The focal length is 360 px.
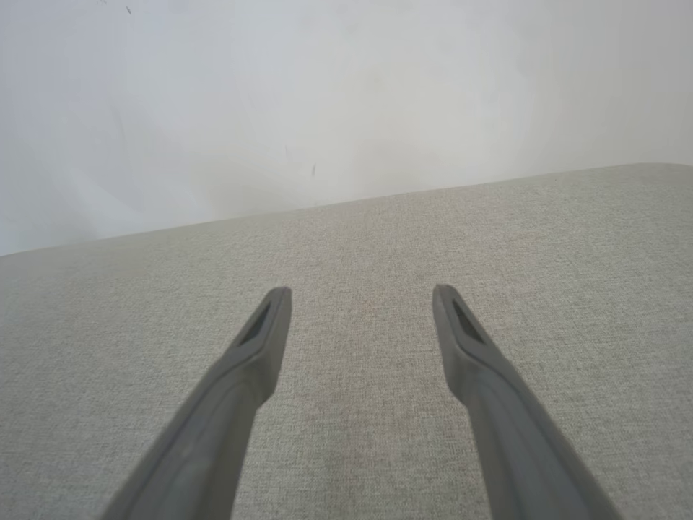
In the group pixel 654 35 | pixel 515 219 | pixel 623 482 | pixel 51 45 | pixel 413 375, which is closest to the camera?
pixel 623 482

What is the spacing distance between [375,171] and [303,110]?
135 millimetres

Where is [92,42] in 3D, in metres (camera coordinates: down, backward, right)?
(-0.299, -0.522, -0.349)

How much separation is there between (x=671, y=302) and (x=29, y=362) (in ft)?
1.39

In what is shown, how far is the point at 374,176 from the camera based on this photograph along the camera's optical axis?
0.57m

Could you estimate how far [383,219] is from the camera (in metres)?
0.35

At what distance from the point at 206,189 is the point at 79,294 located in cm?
31.3

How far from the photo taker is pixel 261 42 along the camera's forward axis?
498 millimetres

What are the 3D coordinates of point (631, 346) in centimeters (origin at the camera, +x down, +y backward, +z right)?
(4.4, -16.6, 14.7)

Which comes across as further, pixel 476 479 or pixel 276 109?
pixel 276 109

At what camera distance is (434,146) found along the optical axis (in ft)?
1.75

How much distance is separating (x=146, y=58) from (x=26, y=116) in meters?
0.23

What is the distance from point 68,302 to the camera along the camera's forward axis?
32.1cm

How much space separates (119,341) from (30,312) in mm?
133

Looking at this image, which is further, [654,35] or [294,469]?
[654,35]

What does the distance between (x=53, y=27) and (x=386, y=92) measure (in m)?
0.47

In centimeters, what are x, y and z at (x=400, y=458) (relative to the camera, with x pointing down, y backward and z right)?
(8.7, -14.7, 2.3)

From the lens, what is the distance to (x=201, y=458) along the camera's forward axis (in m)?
0.06

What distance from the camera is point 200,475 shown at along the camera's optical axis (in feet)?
0.19

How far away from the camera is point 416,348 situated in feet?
0.64

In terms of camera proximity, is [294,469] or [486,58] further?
[486,58]

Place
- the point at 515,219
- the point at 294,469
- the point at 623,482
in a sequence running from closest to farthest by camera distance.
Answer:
the point at 623,482, the point at 294,469, the point at 515,219

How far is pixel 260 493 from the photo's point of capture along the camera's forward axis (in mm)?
150
